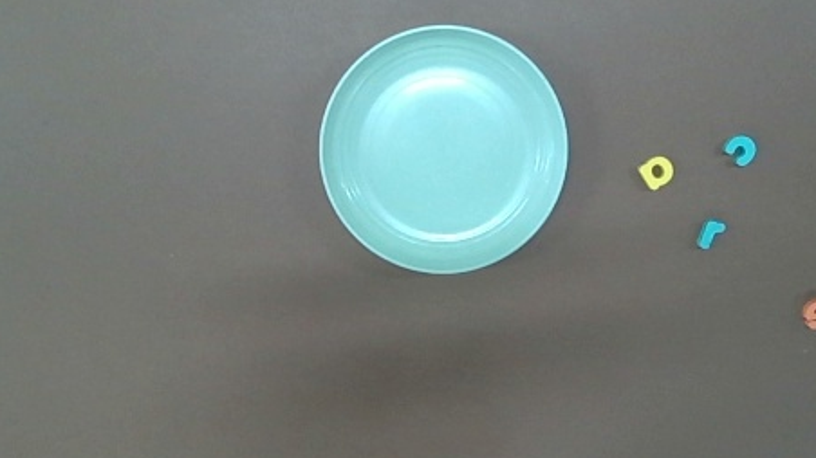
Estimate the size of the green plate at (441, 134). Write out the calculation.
Real size: about 19.7 cm
Edges: (443, 26), (443, 273)
Apparent size = 273 - 26 = 247 px
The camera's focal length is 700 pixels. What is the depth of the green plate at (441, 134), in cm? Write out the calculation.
Distance from the camera = focal length * real size / apparent size = 700 * 19.7 / 247 = 55.8 cm
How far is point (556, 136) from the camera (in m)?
0.559
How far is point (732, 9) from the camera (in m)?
0.561
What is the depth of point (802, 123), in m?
0.579
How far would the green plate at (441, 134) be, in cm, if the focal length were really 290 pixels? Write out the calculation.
Distance from the camera = focal length * real size / apparent size = 290 * 19.7 / 247 = 23.1 cm
